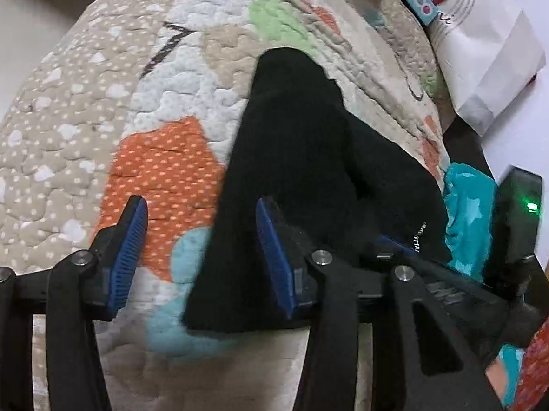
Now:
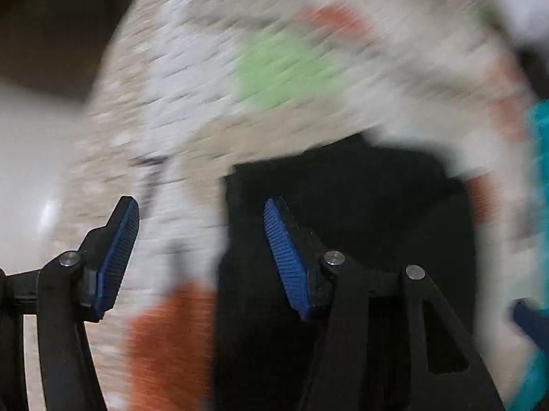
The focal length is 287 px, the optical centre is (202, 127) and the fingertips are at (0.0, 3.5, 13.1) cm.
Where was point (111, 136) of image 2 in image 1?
[142, 4]
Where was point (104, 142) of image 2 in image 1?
[135, 6]
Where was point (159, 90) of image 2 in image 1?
out of view
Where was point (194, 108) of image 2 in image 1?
[216, 12]
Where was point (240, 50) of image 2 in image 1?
out of view
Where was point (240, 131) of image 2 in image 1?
[247, 39]
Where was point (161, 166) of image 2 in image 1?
[184, 33]
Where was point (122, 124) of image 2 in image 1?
out of view
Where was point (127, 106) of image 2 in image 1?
out of view
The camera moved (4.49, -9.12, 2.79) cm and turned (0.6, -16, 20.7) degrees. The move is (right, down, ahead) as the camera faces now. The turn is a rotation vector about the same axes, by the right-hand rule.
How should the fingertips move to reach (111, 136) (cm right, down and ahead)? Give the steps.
Match in image 1: (142, 4)
Lens distortion: too large to triangulate
Estimated depth: about 19.2 cm
Right of the camera: about -6.3 cm
Down from the camera: about 0.6 cm
Offset = (right, down, depth) - fingertips = (-6.3, 0.6, 19.2) - (0.0, 3.5, 13.1) = (-6.3, -2.9, 6.1) cm
Between the fingers? no
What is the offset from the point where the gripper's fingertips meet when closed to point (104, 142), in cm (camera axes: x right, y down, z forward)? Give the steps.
Match in image 1: (135, 6)
Lens distortion: too large to triangulate
Estimated depth: about 19.1 cm
Right of the camera: about -6.8 cm
Down from the camera: about 1.1 cm
Offset = (right, down, depth) - fingertips = (-6.8, 1.1, 19.1) - (0.0, 3.5, 13.1) = (-6.8, -2.4, 6.0) cm
Between the fingers? no
